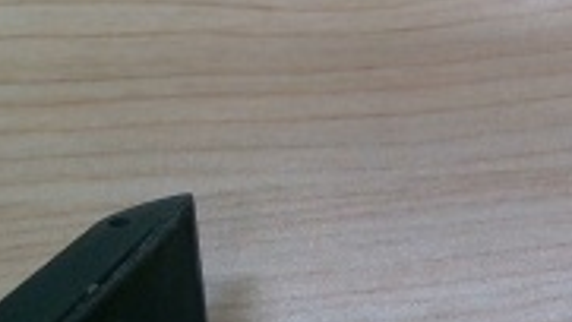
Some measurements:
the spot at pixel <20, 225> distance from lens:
12.0 cm.
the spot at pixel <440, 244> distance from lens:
10.4 cm.
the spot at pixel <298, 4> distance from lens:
13.4 cm.
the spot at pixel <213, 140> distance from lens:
12.1 cm.
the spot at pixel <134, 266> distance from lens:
7.7 cm.
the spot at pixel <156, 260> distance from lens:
8.1 cm.
